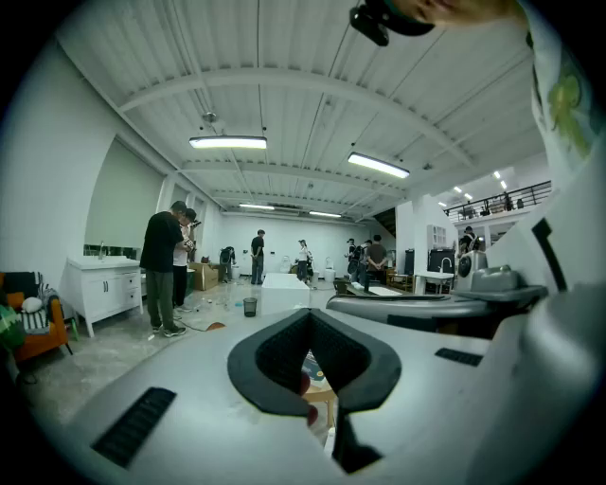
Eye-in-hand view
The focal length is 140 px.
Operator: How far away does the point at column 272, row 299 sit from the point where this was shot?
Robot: 200.5 cm
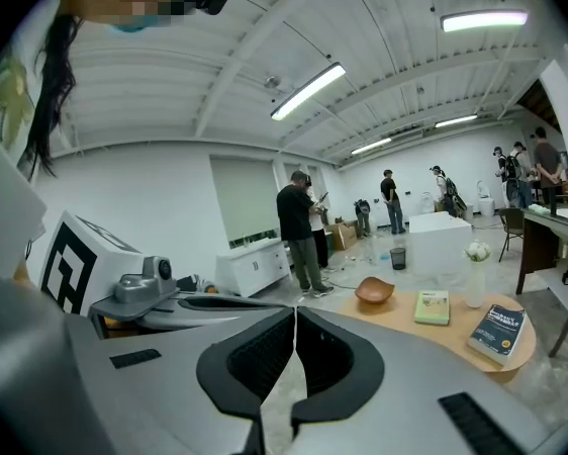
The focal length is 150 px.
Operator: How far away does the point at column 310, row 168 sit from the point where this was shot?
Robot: 445.3 cm
